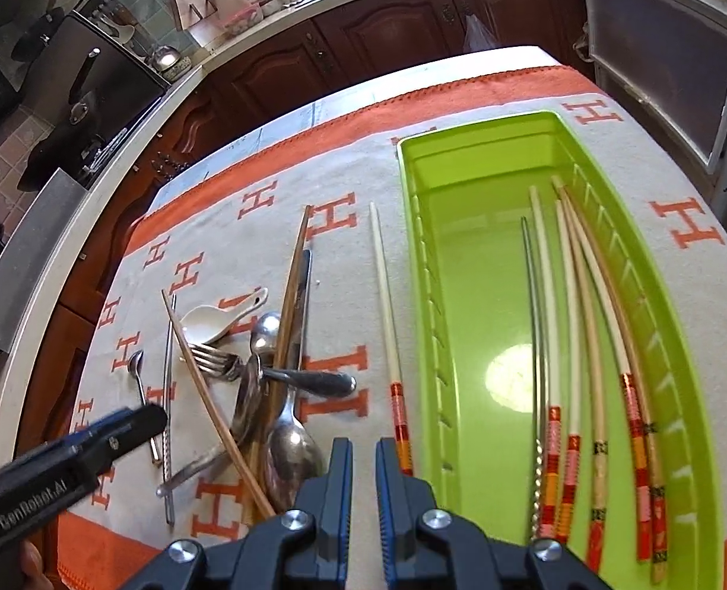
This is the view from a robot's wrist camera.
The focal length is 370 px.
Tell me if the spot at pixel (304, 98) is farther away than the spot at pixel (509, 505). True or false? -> true
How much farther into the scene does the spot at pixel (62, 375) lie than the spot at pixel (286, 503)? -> 9.1 inches
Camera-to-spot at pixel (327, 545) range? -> 2.6 inches
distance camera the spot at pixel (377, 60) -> 34.5 inches
